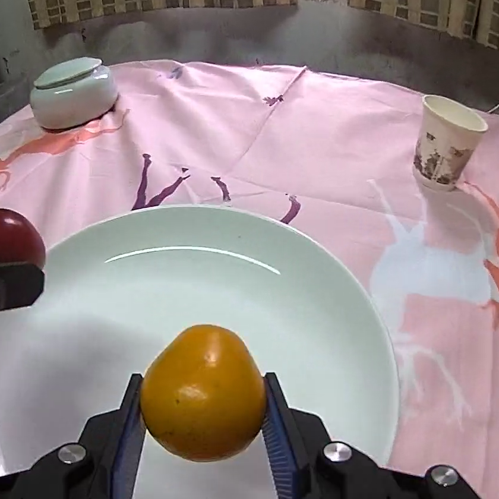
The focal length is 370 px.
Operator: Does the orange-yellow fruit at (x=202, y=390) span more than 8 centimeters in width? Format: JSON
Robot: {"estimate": false}
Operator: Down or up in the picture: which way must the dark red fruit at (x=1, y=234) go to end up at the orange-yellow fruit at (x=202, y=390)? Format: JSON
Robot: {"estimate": "down"}
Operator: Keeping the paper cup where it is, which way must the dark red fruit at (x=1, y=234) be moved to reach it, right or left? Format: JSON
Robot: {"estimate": "right"}
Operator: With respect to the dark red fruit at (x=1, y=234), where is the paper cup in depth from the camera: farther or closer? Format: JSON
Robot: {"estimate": "farther"}
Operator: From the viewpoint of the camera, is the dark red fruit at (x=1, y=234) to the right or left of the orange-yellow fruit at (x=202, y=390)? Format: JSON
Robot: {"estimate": "left"}
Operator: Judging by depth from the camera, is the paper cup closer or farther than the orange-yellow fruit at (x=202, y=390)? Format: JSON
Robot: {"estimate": "farther"}
